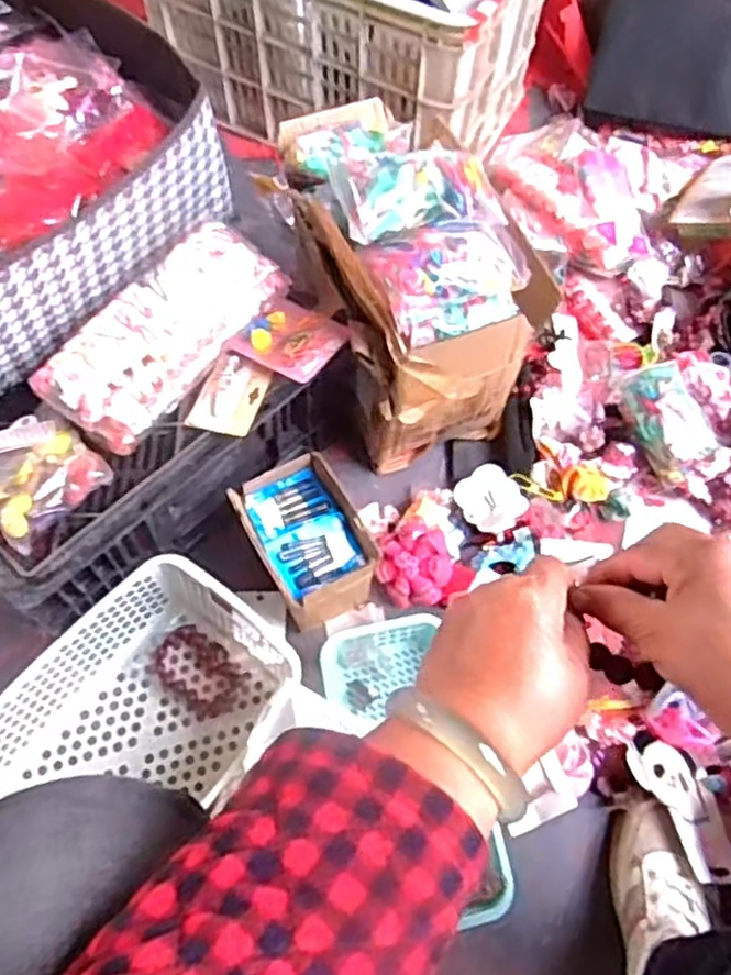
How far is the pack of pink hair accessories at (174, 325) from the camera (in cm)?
72.1
